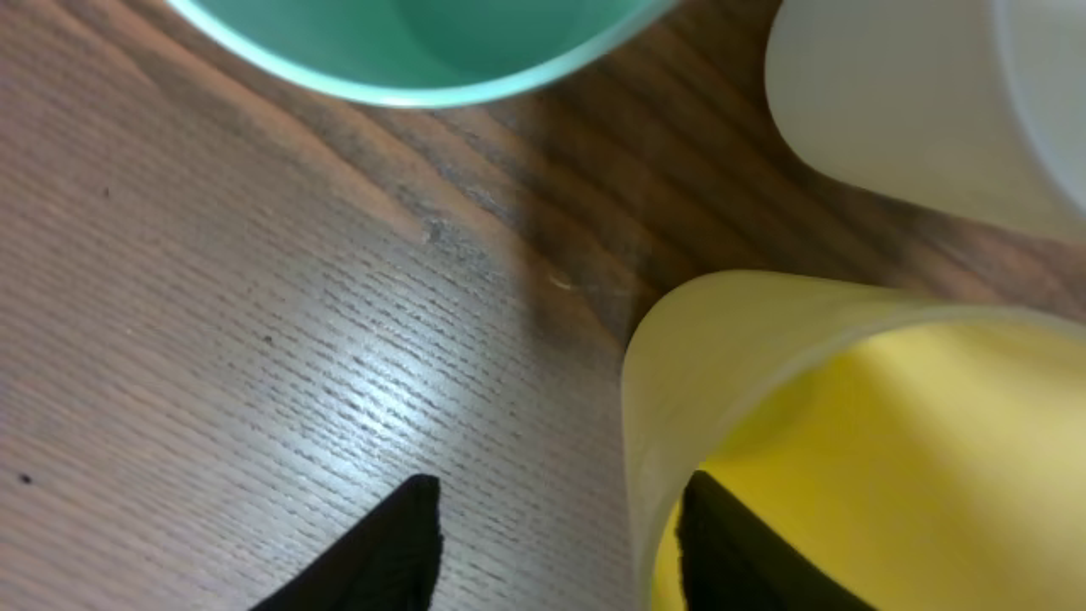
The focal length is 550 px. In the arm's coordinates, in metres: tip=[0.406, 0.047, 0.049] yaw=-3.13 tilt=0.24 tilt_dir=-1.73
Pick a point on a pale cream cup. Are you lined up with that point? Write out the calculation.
Pale cream cup: pixel (917, 102)
Spot straight below the gripper: (535, 380)
Gap right in the picture ≈ 0.050 m
Gap up in the picture ≈ 0.065 m
Picture right, in the arm's axes = (cos(yaw), sin(yaw)) = (cos(-3.13), sin(-3.13)) = (-1.000, -0.012)
Picture up, in the arm's axes = (-sin(yaw), cos(yaw)) = (0.012, -1.000)
Move = gap right × picture right + gap up × picture up = 0.050 × (-1.000, -0.012) + 0.065 × (0.012, -1.000) = (-0.049, -0.066) m
Goal = tip + move = (0.406, 0.047) + (-0.049, -0.066) = (0.357, -0.019) m
Length of the move = √((-0.049)² + (-0.066)²) = 0.082 m
Lined up (within 0.02 m)? 0.082 ≥ 0.02, so no
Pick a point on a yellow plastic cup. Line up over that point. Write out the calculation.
Yellow plastic cup: pixel (849, 459)
Spot straight below the gripper: (535, 380)
Gap right in the picture ≈ 0.075 m
Gap up in the picture ≈ -0.010 m
Picture right, in the arm's axes = (cos(yaw), sin(yaw)) = (cos(-3.13), sin(-3.13)) = (-1.000, -0.012)
Picture up, in the arm's axes = (-sin(yaw), cos(yaw)) = (0.012, -1.000)
Move = gap right × picture right + gap up × picture up = 0.075 × (-1.000, -0.012) + (-0.010) × (0.012, -1.000) = (-0.075, 0.009) m
Goal = tip + move = (0.406, 0.047) + (-0.075, 0.009) = (0.331, 0.056) m
Length of the move = √((-0.075)² + 0.009²) = 0.076 m
Lined up before the move (within 0.02 m)? 0.076 ≥ 0.02, so no
